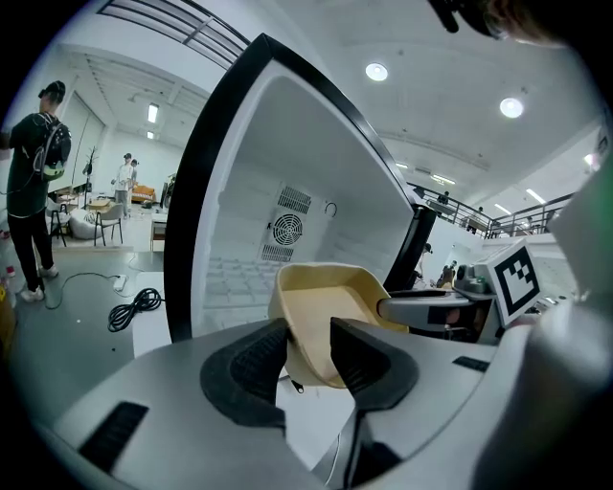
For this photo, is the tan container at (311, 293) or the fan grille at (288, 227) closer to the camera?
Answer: The tan container
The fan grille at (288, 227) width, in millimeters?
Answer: 76 mm
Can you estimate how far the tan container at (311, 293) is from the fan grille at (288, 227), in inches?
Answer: 8.6 in
